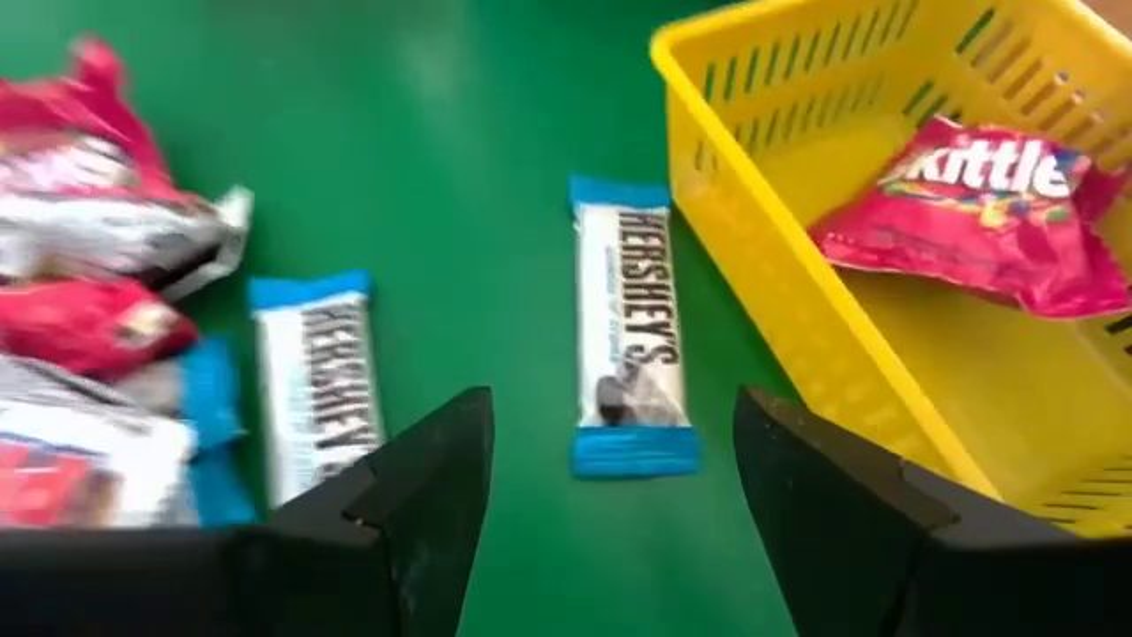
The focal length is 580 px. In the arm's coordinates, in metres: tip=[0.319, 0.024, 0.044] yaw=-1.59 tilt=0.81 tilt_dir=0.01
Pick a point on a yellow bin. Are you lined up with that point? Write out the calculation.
Yellow bin: pixel (798, 230)
Spot straight below the gripper: (610, 465)
Gap right in the image ≈ 0.039 m
Gap up in the image ≈ 0.038 m
Image right, in the arm's axes = (cos(yaw), sin(yaw)) = (cos(-1.59), sin(-1.59)) = (-0.019, -1.000)
Image up, in the arm's axes = (-sin(yaw), cos(yaw)) = (1.000, -0.019)
Move = gap right × image right + gap up × image up = 0.039 × (-0.019, -1.000) + 0.038 × (1.000, -0.019) = (0.037, -0.040) m
Target = tip + move = (0.319, 0.024) + (0.037, -0.040) = (0.356, -0.016) m
Distance to move = √(0.037² + (-0.040)²) = 0.054 m
Lined up (within 0.02 m)? 0.054 ≥ 0.02, so no
